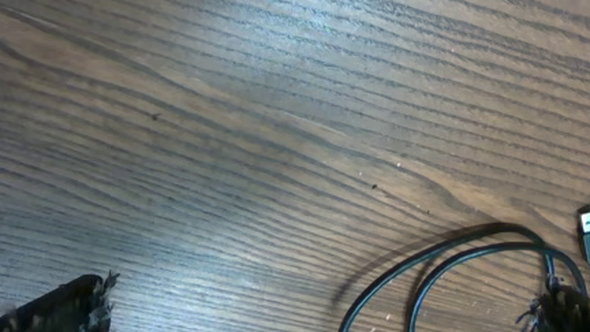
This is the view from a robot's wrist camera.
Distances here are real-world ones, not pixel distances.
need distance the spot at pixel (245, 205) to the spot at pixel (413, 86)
Looks like 93 mm.
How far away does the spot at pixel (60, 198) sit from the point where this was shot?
The depth is 185 mm.
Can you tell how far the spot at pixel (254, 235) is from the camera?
Maybe 208 mm.
